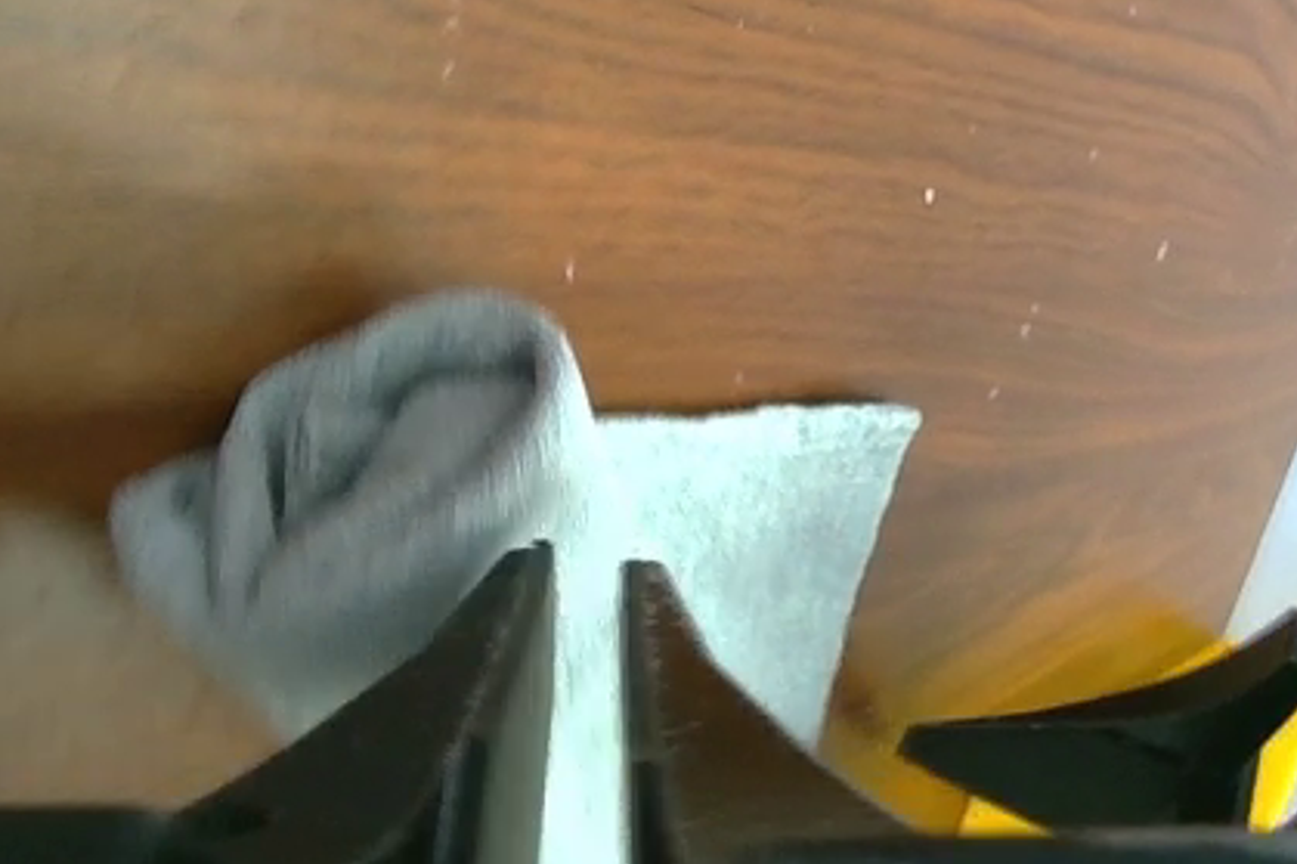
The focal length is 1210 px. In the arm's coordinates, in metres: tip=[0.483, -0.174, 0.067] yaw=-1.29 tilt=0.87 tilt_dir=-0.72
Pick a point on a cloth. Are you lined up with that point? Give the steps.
Cloth: at (422, 444)
Where the gripper would land if lowered straight down: (530, 546)
Offset right in the picture ≈ -0.007 m
Offset up in the picture ≈ 0.012 m
Picture right, in the arm's axes = (cos(yaw), sin(yaw)) = (cos(-1.29), sin(-1.29)) = (0.277, -0.961)
Picture up, in the arm's axes = (-sin(yaw), cos(yaw)) = (0.961, 0.277)
Move = offset right × picture right + offset up × picture up = -0.007 × (0.277, -0.961) + 0.012 × (0.961, 0.277) = (0.010, 0.010) m
Target = tip + move = (0.483, -0.174) + (0.010, 0.010) = (0.493, -0.164) m
Distance to move = √(0.010² + 0.010²) = 0.014 m
Lined up (within 0.02 m)? 0.014 < 0.02, so yes
